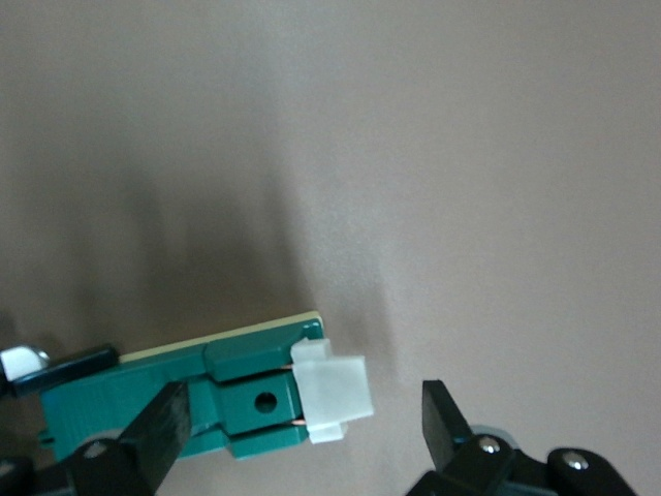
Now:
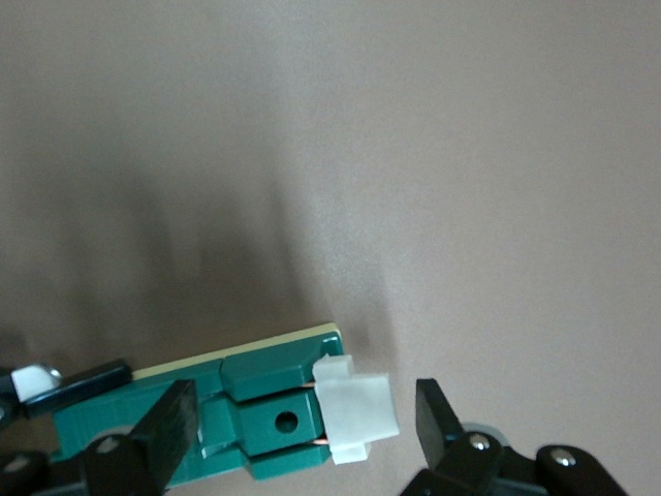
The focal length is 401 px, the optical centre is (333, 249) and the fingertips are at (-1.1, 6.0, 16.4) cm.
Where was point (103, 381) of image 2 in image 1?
[90, 363]
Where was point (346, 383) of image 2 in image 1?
[323, 365]
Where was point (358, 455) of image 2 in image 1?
[334, 434]
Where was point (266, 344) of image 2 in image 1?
[250, 330]
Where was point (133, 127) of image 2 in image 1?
[128, 122]
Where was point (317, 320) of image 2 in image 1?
[301, 308]
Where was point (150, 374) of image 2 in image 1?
[136, 358]
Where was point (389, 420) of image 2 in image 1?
[364, 400]
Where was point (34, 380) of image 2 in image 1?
[22, 361]
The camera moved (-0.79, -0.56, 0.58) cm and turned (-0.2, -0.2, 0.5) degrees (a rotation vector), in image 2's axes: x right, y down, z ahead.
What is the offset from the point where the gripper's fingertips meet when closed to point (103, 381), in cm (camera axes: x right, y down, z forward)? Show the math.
Match in image 1: (90, 363)
Lens distortion: small
Corrected for the turn = (90, 363) rotated by (0.2, 0.2, -0.5) degrees = (93, 363)
Parallax in y = 363 − 381 = -18 px
Pixels from centre = 363 − 249 = 114 px
Depth = (focal length × move down − pixels from centre × move ahead) / parallax = (401 × (-0.56) − 114 × 0.58) / (-18) = (-224.56 − 66.12) / (-18) = -290.68 / (-18) = 16.1 cm
Right of the camera = (x − centre x) × depth / focal length = (103 − 333) × 16.1 / 401 = -9.2 cm
Down from the camera = (y − centre y) × depth / focal length = (381 − 249) × 16.1 / 401 = 5.3 cm
From the fingertips = (right, down, depth) − fingertips = (-9.2, 5.3, 16.1) − (-1.1, 6.0, 16.4) = (-8.1, -0.7, -0.3) cm
Between the fingers? no
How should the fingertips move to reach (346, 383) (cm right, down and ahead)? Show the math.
Match in image 1: (323, 365)
Lens distortion: small
Corrected for the turn = (323, 365) rotated by (0.2, 0.2, -0.5) degrees = (325, 364)
Parallax in x = 325 − 346 = -21 px
Pixels from centre = 325 − 333 = -8 px
Depth = (focal length × move right − pixels from centre × move ahead) / parallax = (401 × (-0.79) − (-8) × 0.58) / (-21) = (-316.79 − (-4.64)) / (-21) = -312.15 / (-21) = 14.9 cm
Right of the camera = (x − centre x) × depth / focal length = (346 − 333) × 14.9 / 401 = 0.5 cm
Down from the camera = (y − centre y) × depth / focal length = (383 − 249) × 14.9 / 401 = 5.0 cm
From the fingertips = (right, down, depth) − fingertips = (0.5, 5.0, 14.9) − (-1.1, 6.0, 16.4) = (1.6, -1.0, -1.5) cm
Between the fingers? maybe
